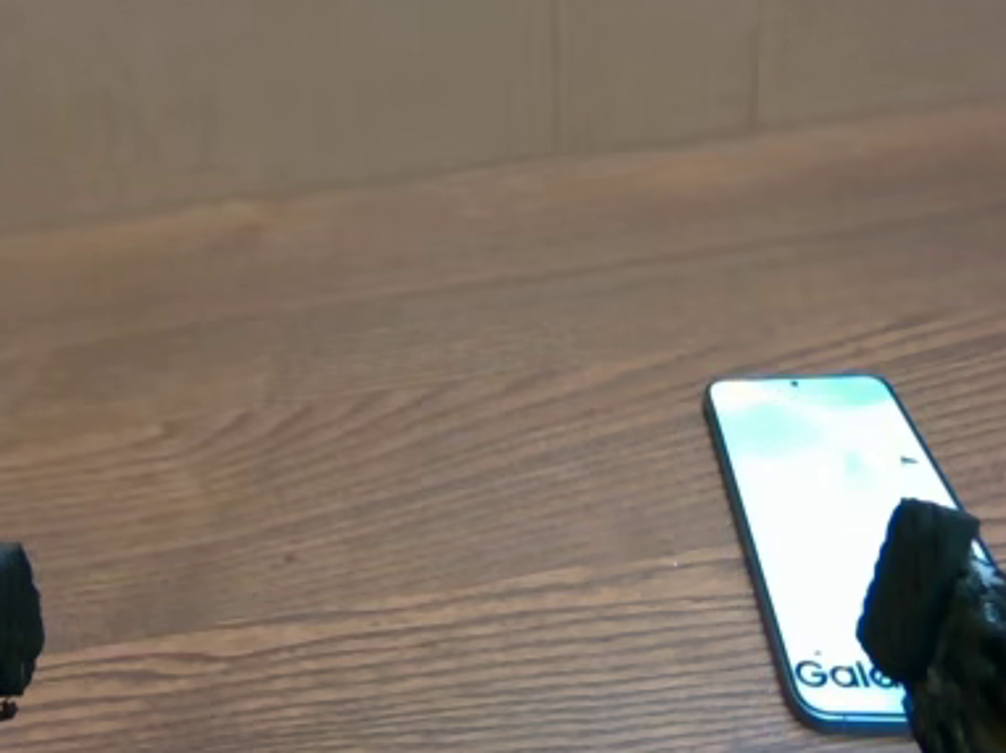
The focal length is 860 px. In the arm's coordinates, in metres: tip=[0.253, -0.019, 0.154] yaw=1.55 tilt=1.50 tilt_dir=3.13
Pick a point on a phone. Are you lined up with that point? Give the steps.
Phone: at (828, 459)
Where the gripper would land if lowered straight down: below the picture
Gap right in the picture ≈ 0.144 m
Gap up in the picture ≈ 0.188 m
Picture right, in the arm's axes = (cos(yaw), sin(yaw)) = (cos(1.55), sin(1.55)) = (0.021, 1.000)
Picture up, in the arm's axes = (-sin(yaw), cos(yaw)) = (-1.000, 0.021)
Move = gap right * picture right + gap up * picture up = 0.144 * (0.021, 1.000) + 0.188 * (-1.000, 0.021) = (-0.185, 0.148) m
Target = tip + move = (0.253, -0.019) + (-0.185, 0.148) = (0.068, 0.129) m
Length of the move = sqrt((-0.185)^2 + 0.148^2) = 0.237 m
Lined up (within 0.02 m)? 0.237 >= 0.02, so no
